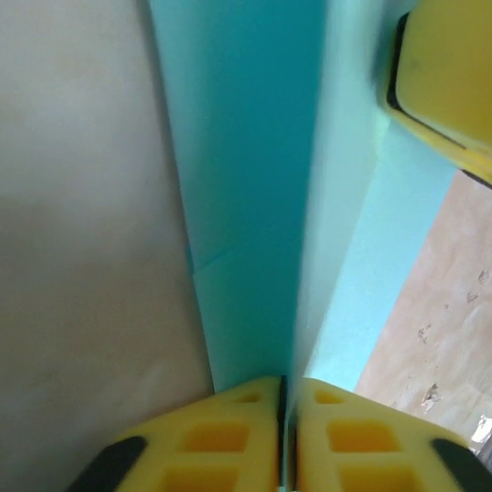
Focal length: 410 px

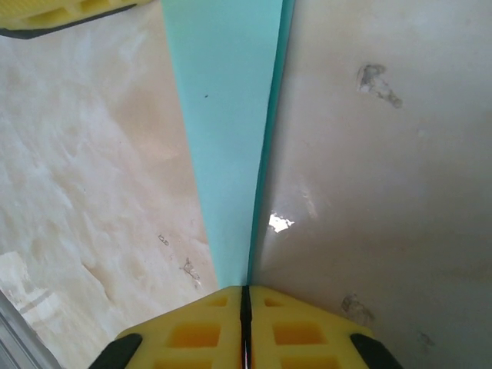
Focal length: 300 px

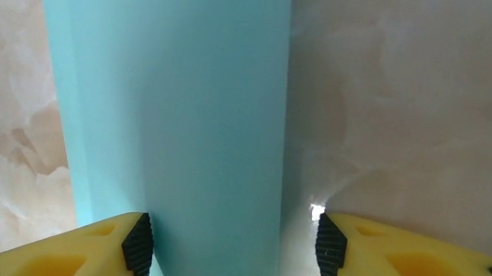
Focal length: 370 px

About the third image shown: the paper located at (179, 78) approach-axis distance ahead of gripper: 1.0 inches.
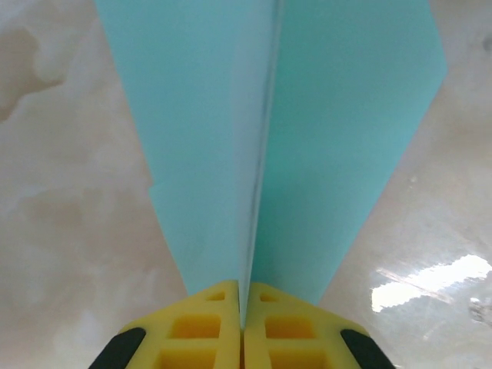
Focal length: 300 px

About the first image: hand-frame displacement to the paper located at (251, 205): 0.3 inches left, then 1.8 inches up, then 0.0 inches forward.
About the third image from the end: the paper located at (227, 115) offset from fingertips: 0.2 inches left, then 2.1 inches up, then 0.7 inches forward.
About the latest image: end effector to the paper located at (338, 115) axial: 0.9 inches.
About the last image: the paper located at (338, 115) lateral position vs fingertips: 1.1 inches right.
